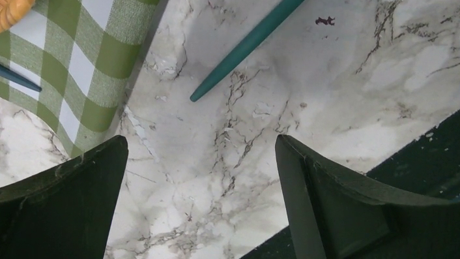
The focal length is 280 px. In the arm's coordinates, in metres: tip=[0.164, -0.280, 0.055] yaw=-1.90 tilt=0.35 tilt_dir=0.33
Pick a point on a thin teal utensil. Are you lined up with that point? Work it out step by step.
Thin teal utensil: pixel (226, 69)
Where the gripper would land: (219, 97)
Offset right in the image ≈ 0.005 m
Offset up in the image ≈ 0.024 m
Image right, in the arm's axes = (cos(yaw), sin(yaw)) = (cos(-1.90), sin(-1.90)) = (-0.323, -0.946)
Image up, in the arm's axes = (-sin(yaw), cos(yaw)) = (0.946, -0.323)
Move = offset right × image right + offset up × image up = 0.005 × (-0.323, -0.946) + 0.024 × (0.946, -0.323) = (0.021, -0.012) m
Goal = tip + move = (0.164, -0.280) + (0.021, -0.012) = (0.185, -0.292) m
Length of the move = √(0.021² + (-0.012)²) = 0.024 m
Lined up (within 0.02 m)? 0.024 ≥ 0.02, so no
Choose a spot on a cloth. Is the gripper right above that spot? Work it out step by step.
Cloth: pixel (70, 47)
Where the gripper would land: (219, 97)
Offset right in the image ≈ -0.093 m
Offset up in the image ≈ 0.032 m
Image right, in the arm's axes = (cos(yaw), sin(yaw)) = (cos(-1.90), sin(-1.90)) = (-0.323, -0.946)
Image up, in the arm's axes = (-sin(yaw), cos(yaw)) = (0.946, -0.323)
Move = offset right × image right + offset up × image up = -0.093 × (-0.323, -0.946) + 0.032 × (0.946, -0.323) = (0.060, 0.078) m
Goal = tip + move = (0.164, -0.280) + (0.060, 0.078) = (0.224, -0.202) m
Length of the move = √(0.060² + 0.078²) = 0.098 m
Lined up (within 0.02 m)? 0.098 ≥ 0.02, so no
